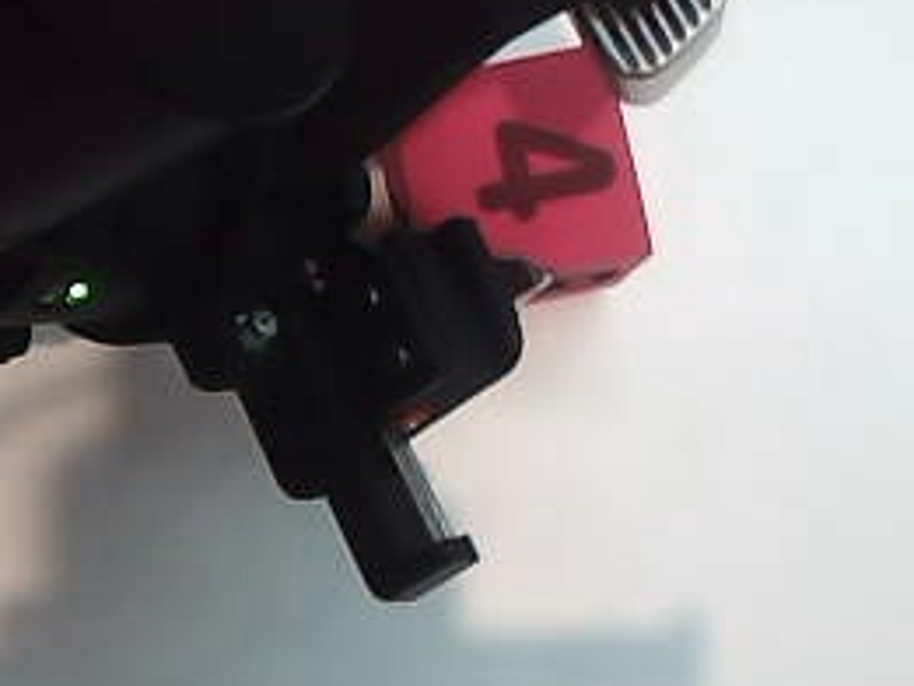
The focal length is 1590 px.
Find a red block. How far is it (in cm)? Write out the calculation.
Location: (523, 155)
Endpoints: (397, 207), (633, 156)
Size in pixels = √((633 - 397)² + (207 - 156)²) = 241 px
True size ≈ 5.4 cm
Depth = focal length · true size / size in pixels = 1590 · 5.4 / 241 = 35.6 cm
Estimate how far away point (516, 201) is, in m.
0.345
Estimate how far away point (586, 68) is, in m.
0.349
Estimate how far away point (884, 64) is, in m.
0.422
